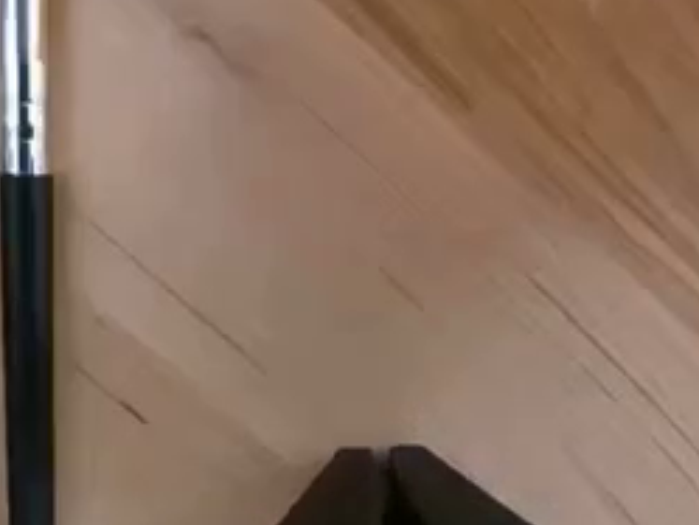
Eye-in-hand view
**i need the depth for the spot at [402, 352]
[A] 0.107 meters [B] 0.068 meters**
A

**I need the actual distance from the spot at [183, 329] to the spot at [355, 324], not the on-screen one.
[A] 0.036 meters [B] 0.021 meters**
B

**The spot at [150, 321] closer than 0.05 meters to the lens?
[A] Yes [B] No**
B

